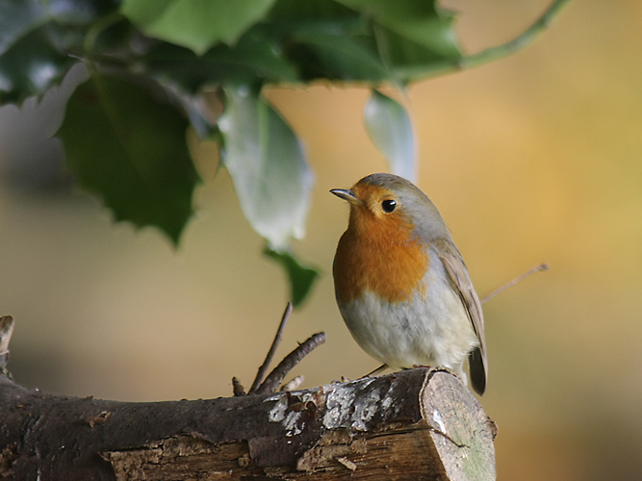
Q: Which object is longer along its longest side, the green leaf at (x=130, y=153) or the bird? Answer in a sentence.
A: Of the green leaf at (x=130, y=153) and the bird, the one you would call bigger is the bird.
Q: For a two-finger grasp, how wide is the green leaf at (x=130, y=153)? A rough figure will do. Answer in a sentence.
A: The estimated width of the green leaf at (x=130, y=153) is 64 millimeters.
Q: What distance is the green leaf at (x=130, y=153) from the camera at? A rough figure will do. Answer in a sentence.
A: The estimated depth of the green leaf at (x=130, y=153) from the camera is 628 millimeters.
